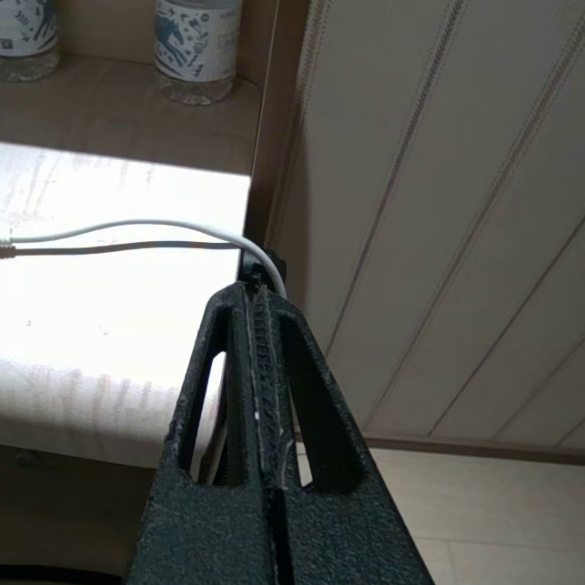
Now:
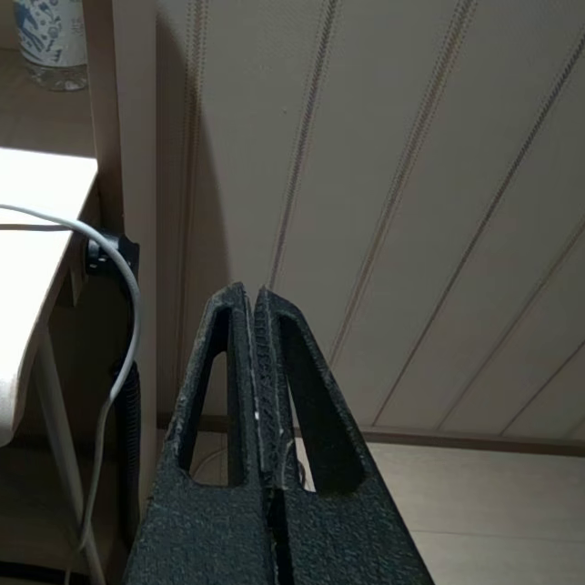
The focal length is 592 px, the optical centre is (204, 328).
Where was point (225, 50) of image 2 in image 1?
[336, 65]
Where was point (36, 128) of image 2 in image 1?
[178, 143]
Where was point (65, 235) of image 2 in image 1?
[233, 253]
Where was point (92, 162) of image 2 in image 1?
[245, 179]
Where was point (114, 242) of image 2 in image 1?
[270, 259]
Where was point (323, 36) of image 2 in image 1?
[436, 53]
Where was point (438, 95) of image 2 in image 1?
[542, 112]
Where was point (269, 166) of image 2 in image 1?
[363, 179]
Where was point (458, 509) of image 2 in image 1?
[515, 521]
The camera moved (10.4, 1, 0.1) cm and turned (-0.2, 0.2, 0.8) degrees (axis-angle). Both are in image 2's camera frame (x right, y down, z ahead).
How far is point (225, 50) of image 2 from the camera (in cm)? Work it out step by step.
Same point in image 1: (336, 65)
Lens distortion: small
Without the rotation = (336, 65) rotated by (0.2, -0.2, -0.8) degrees = (330, 61)
Disparity in x = 330 - 225 = 105 px
Pixels from centre = 330 - 204 = 126 px
Depth = (focal length * move right - pixels from centre * move ahead) / disparity = (592 * 10.4 - 126 * 0.1) / 105 = (6156.8 - 12.6) / 105 = 6144.2 / 105 = 58.5 cm
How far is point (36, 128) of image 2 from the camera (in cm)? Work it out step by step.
Same point in image 1: (178, 143)
Lens distortion: small
Without the rotation = (178, 143) rotated by (0.2, -0.2, -0.8) degrees = (173, 141)
Disparity in x = 173 - 36 = 137 px
Pixels from centre = 173 - 204 = -31 px
Depth = (focal length * move right - pixels from centre * move ahead) / disparity = (592 * 10.4 - (-31) * 0.1) / 137 = (6156.8 - (-3.1)) / 137 = 6159.9 / 137 = 45.0 cm
